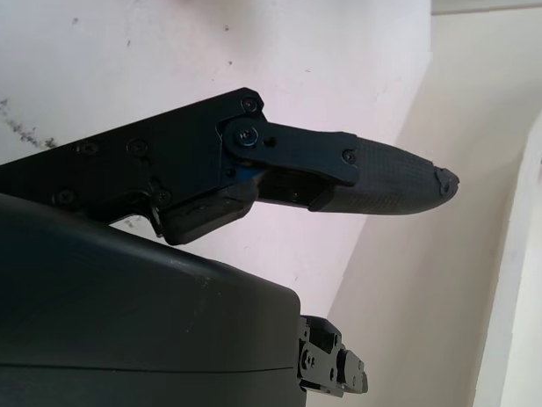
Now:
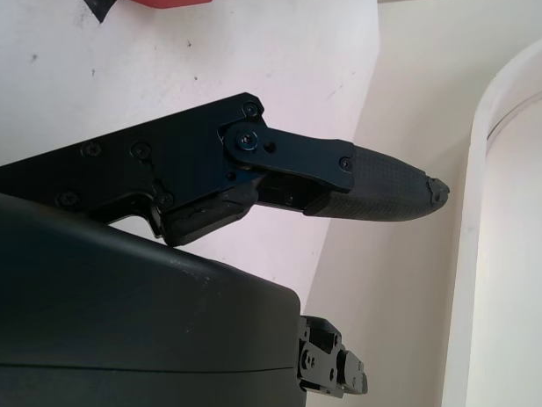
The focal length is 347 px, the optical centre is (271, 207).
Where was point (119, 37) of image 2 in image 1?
[156, 12]
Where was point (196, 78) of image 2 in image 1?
[231, 63]
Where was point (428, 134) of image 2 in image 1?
[475, 149]
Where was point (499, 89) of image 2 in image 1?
out of view
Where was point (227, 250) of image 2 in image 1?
[248, 241]
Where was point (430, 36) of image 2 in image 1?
[487, 49]
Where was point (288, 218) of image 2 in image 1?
[316, 219]
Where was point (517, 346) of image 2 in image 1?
out of view
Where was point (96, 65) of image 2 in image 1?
[131, 37]
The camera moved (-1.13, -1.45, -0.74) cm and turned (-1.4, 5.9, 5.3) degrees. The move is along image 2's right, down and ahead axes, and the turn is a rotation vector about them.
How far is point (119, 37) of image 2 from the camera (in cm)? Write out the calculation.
Match in image 1: (156, 12)
Lens distortion: small
Without the rotation = (156, 12) rotated by (1.4, -5.9, -5.3) degrees = (93, 6)
Parallax in y = 6 - 37 = -31 px
Pixels from centre = 6 - 207 = -201 px
Depth = (focal length * move down - pixels from centre * move ahead) / parallax = (347 * (-1.45) - (-201) * (-0.74)) / (-31) = (-503.15 - 148.74) / (-31) = -651.89 / (-31) = 21.0 cm
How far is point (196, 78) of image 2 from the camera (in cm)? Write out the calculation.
Match in image 1: (231, 63)
Lens distortion: small
Without the rotation = (231, 63) rotated by (1.4, -5.9, -5.3) degrees = (180, 56)
Parallax in y = 56 - 78 = -22 px
Pixels from centre = 56 - 207 = -151 px
Depth = (focal length * move down - pixels from centre * move ahead) / parallax = (347 * (-1.45) - (-151) * (-0.74)) / (-22) = (-503.15 - 111.74) / (-22) = -614.89 / (-22) = 27.9 cm
